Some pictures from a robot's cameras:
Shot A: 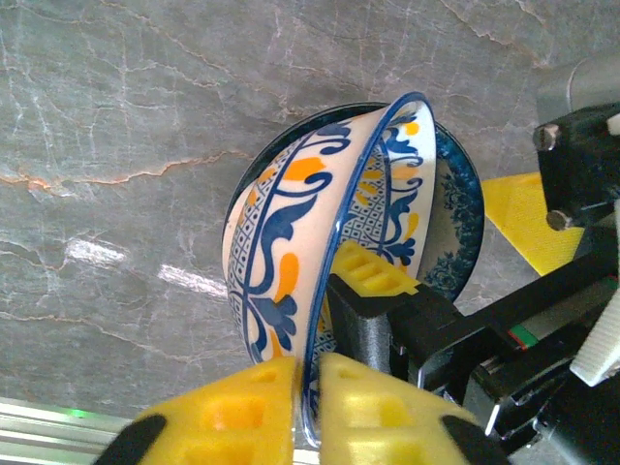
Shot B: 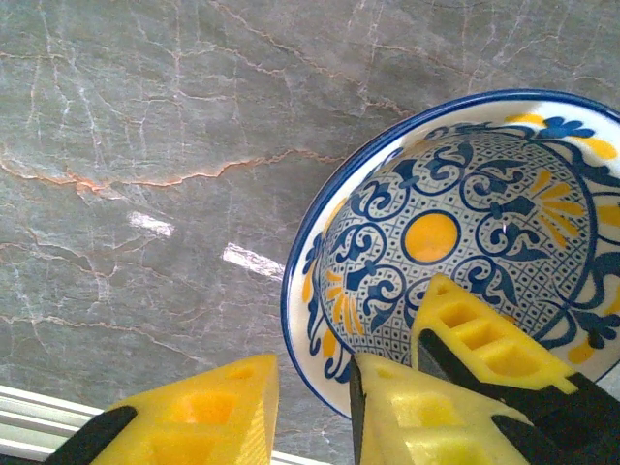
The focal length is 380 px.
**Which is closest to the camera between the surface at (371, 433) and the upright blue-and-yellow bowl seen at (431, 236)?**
The surface at (371, 433).

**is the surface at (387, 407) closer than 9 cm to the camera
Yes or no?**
Yes.

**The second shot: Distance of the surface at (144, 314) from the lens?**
18.6 cm.

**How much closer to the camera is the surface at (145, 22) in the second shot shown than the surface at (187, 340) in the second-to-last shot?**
8.1 cm.

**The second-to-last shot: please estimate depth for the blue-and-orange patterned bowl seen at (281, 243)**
9.9 cm.

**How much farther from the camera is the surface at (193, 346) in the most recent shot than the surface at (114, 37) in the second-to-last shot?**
3.1 cm.

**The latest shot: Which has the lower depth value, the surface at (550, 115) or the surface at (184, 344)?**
The surface at (550, 115).

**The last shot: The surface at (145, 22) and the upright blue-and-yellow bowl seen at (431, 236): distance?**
13.7 cm.

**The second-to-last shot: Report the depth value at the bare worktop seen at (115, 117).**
17.5 cm.

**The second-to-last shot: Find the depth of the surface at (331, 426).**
6.2 cm.

